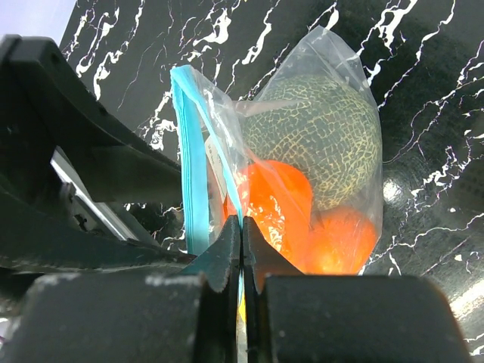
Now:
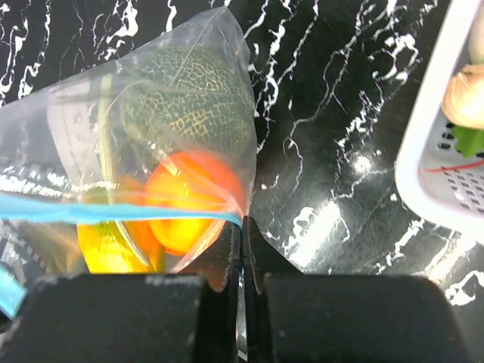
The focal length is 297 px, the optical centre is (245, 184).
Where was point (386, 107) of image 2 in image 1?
[471, 167]
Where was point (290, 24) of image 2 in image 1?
[388, 64]
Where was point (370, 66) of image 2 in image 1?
[463, 123]
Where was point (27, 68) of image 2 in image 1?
[109, 54]
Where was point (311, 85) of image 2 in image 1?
[396, 129]
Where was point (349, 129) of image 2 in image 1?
[426, 181]
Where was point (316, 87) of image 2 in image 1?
[401, 132]
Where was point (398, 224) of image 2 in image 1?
[457, 285]
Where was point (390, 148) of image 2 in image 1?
[466, 208]
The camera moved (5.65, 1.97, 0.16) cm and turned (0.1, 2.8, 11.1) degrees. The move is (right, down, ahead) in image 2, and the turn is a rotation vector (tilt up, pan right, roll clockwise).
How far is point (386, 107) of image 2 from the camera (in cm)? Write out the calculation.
In image 1: (471, 167)
Lens distortion: small
With the camera's turn undone = (471, 167) rotated by (-0.1, -2.8, -11.1) degrees = (442, 128)
Shift in x = 442 - 386 = 56 px
Pixels from centre = 442 - 245 = 197 px
Depth = (focal length × move right - pixels from centre × move ahead) / shift = (297 × 5.65 - 197 × 0.16) / 56 = (1678.05 - 31.52) / 56 = 1646.53 / 56 = 29.4 cm
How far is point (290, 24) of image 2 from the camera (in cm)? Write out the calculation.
In image 1: (388, 64)
Lens distortion: small
With the camera's turn undone = (388, 64) rotated by (-0.1, -2.8, -11.1) degrees = (346, 44)
Shift in x = 346 - 290 = 56 px
Pixels from centre = 346 - 245 = 101 px
Depth = (focal length × move right - pixels from centre × move ahead) / shift = (297 × 5.65 - 101 × 0.16) / 56 = (1678.05 - 16.16) / 56 = 1661.89 / 56 = 29.7 cm
